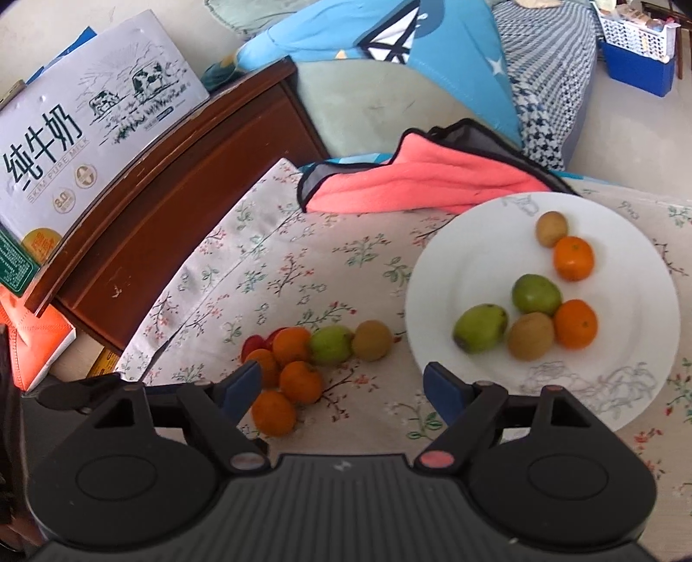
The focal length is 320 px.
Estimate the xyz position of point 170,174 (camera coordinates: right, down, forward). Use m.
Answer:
(-0.214, -0.145, 0.343)

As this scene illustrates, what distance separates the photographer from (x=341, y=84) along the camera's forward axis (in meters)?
0.374

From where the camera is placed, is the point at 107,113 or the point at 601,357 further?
the point at 107,113

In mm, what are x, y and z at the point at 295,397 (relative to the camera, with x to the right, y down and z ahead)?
(-31, 72, 207)

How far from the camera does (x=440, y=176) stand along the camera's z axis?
0.946 ft

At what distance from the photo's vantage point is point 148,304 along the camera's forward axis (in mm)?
372

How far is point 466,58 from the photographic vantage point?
0.798 ft

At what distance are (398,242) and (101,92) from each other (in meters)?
0.420

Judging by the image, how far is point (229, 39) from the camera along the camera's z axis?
0.569m

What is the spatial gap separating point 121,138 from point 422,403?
0.445m

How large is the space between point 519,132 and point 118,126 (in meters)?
0.496

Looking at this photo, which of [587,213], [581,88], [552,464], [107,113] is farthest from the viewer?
[581,88]

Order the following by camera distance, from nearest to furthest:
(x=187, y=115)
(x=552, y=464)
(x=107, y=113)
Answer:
(x=552, y=464) < (x=107, y=113) < (x=187, y=115)

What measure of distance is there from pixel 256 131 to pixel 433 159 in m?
0.259

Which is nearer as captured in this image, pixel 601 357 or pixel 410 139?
pixel 601 357

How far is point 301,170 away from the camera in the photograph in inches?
17.87

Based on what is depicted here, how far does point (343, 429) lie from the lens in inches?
7.84

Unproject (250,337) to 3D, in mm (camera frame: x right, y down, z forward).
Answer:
(-79, 41, 270)

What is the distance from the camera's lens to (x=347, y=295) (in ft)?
0.901

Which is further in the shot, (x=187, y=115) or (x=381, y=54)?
(x=187, y=115)

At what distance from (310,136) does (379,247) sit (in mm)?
287

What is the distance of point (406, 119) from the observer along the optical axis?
0.359 metres

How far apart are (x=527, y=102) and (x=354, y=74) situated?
22.1 cm
